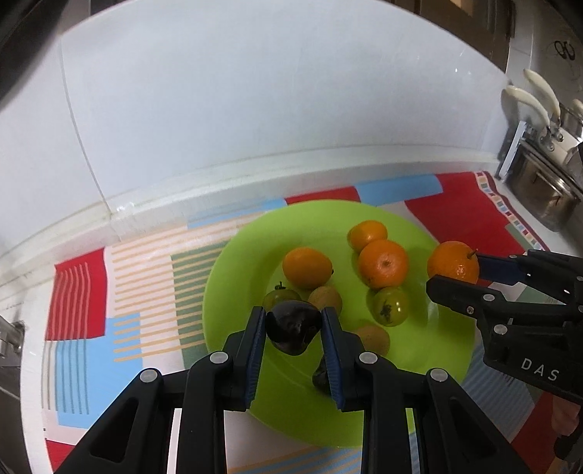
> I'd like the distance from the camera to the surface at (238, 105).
approximately 185 mm
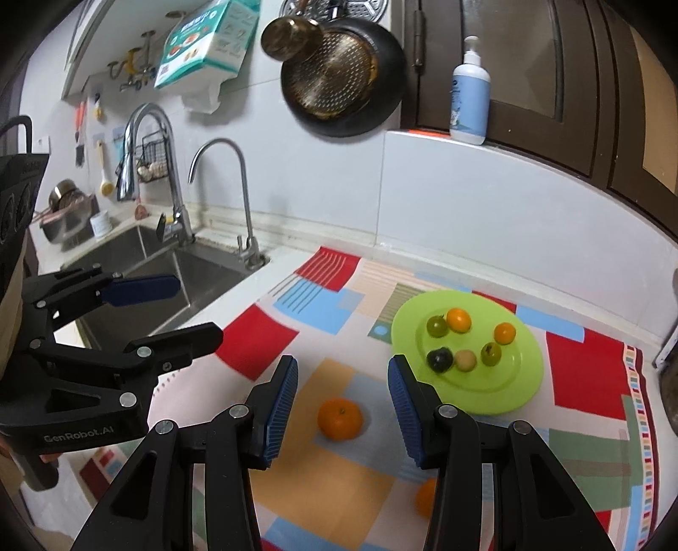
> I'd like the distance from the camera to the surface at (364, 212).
approximately 445 mm
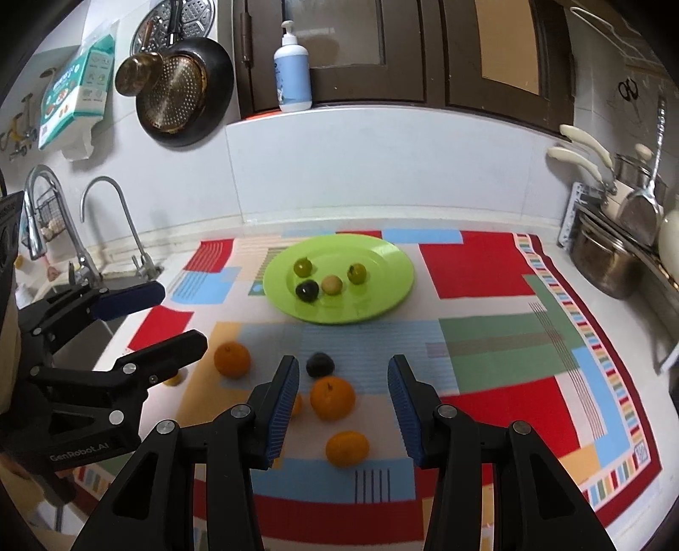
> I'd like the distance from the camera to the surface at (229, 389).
approximately 246 mm
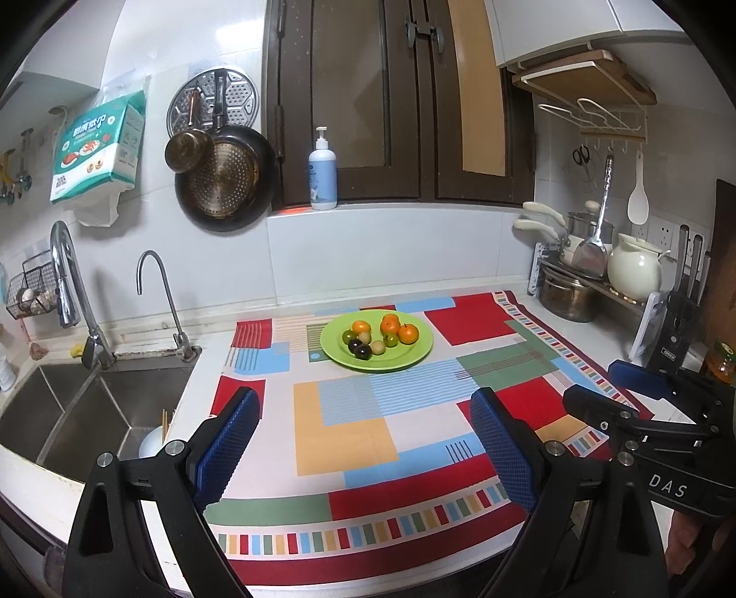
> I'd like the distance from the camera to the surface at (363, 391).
approximately 432 mm
